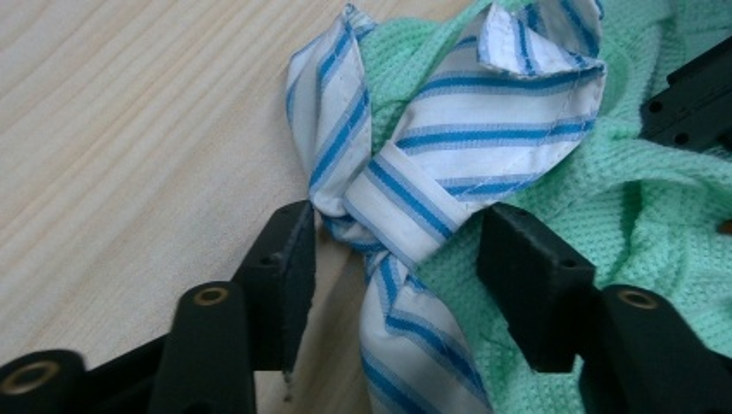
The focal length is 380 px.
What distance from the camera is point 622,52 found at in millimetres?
130

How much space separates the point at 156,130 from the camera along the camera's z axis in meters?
0.12

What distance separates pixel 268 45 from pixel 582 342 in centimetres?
12.7

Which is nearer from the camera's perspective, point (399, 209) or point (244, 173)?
point (399, 209)

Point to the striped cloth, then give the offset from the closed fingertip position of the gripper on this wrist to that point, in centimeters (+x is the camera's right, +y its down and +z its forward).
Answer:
[406,207], offset (-0.1, -0.7, -3.1)

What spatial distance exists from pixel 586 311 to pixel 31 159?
0.15 meters

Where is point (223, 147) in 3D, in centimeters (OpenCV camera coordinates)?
(-4.6, -1.9, 12.0)

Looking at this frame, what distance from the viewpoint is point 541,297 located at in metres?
0.07

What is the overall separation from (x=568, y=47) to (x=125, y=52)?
137 mm

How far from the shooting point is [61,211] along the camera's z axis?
11.1 cm

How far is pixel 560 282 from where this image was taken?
0.07 meters

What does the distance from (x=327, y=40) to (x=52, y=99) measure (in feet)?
0.31

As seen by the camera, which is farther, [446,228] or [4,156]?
[4,156]

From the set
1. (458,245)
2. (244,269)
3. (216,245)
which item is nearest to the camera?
(244,269)

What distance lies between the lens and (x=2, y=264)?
106 millimetres

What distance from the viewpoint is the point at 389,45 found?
0.343ft

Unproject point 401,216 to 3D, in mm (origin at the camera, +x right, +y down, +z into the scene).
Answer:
(8, 2, 83)

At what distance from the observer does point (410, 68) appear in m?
0.10
